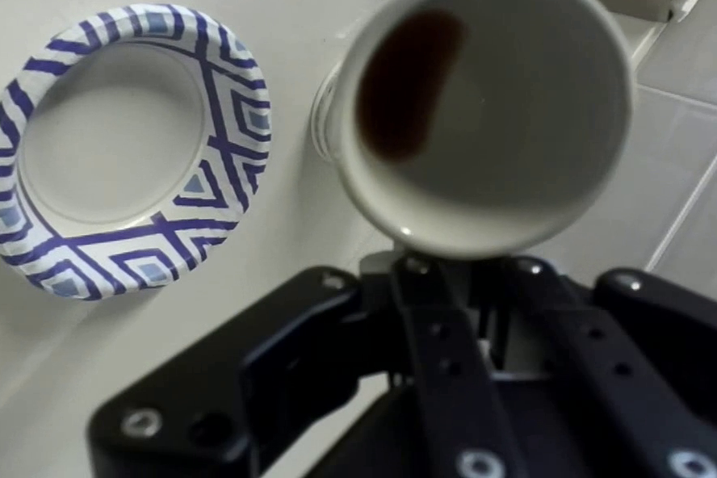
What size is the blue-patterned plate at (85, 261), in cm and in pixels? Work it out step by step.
Actual size ~ 14.5 cm
Opposite edges: (24, 275), (225, 27)
Size in pixels = sqrt((225 - 24)**2 + (275 - 27)**2) = 319 px
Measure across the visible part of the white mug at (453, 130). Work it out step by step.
Actual size ~ 6.6 cm
Opposite edges: (352, 200), (614, 20)
Size in pixels = sqrt((614 - 352)**2 + (200 - 20)**2) = 318 px
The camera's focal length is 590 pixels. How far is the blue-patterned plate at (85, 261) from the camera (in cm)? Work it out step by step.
Distance = focal length * actual size / size in pixels = 590 * 14.5 / 319 = 26.8 cm
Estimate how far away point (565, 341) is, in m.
0.096
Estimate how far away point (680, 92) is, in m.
0.537
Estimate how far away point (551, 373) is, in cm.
10.0
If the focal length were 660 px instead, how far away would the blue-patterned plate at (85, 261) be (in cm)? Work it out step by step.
Distance = focal length * actual size / size in pixels = 660 * 14.5 / 319 = 30.0 cm
